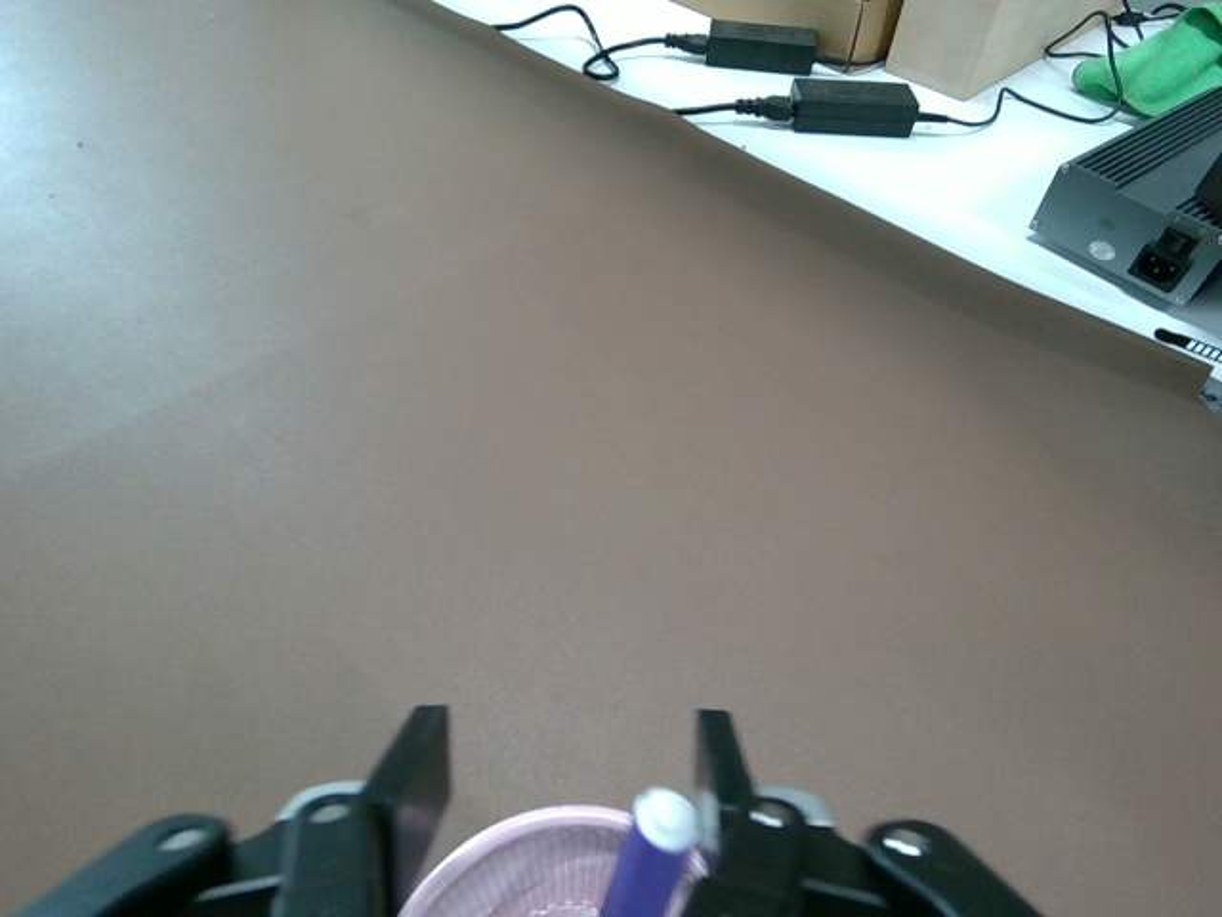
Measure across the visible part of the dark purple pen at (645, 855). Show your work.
Actual size ~ 1.4 cm
Endpoints: (621, 848), (687, 868)
Apparent size = sqrt((687 - 621)**2 + (868 - 848)**2) = 69 px
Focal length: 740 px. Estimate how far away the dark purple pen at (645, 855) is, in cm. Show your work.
Distance = focal length * actual size / apparent size = 740 * 1.4 / 69 = 15.0 cm
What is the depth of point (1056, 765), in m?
0.286
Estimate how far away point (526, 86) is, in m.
0.663
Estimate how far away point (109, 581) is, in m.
0.325
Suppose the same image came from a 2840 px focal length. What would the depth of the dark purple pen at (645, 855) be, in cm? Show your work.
Distance = focal length * actual size / apparent size = 2840 * 1.4 / 69 = 57.6 cm
